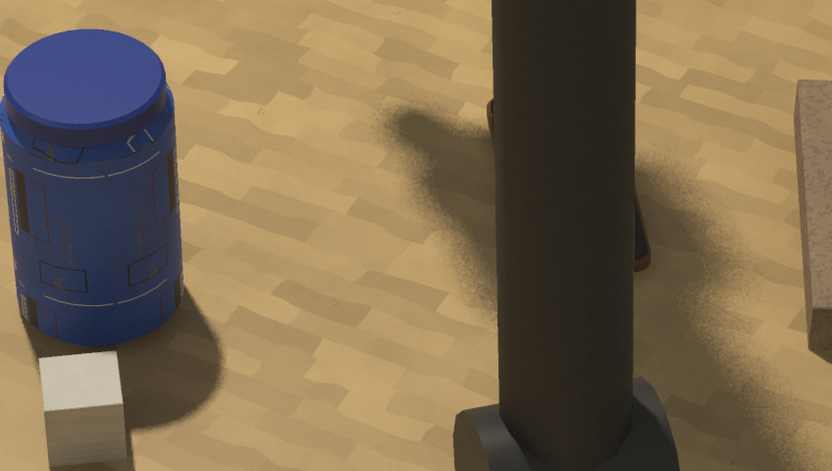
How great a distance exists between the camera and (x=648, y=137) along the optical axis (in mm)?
1805

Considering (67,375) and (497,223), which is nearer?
(497,223)

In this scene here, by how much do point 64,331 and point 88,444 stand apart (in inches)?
3.30

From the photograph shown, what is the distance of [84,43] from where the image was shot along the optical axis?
1.624 m

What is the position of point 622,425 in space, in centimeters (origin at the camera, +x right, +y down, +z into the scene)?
(8.9, 8.2, 140.6)

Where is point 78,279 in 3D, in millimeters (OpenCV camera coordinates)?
(-170, 22, 1635)

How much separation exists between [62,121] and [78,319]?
0.124 meters

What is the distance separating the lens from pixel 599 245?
4.407ft

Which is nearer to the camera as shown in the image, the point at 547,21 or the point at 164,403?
the point at 547,21

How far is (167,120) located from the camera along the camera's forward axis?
160.9 centimetres

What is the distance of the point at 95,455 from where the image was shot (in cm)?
160.6

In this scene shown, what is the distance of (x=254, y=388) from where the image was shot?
5.416 feet

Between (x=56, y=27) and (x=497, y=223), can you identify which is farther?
(x=56, y=27)

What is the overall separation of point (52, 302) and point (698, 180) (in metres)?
0.367

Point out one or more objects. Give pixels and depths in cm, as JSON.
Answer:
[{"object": "jar", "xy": [92, 186], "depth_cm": 159.5}]

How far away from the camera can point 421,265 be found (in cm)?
172.3

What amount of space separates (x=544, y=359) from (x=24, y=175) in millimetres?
349

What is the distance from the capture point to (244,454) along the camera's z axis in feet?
5.297
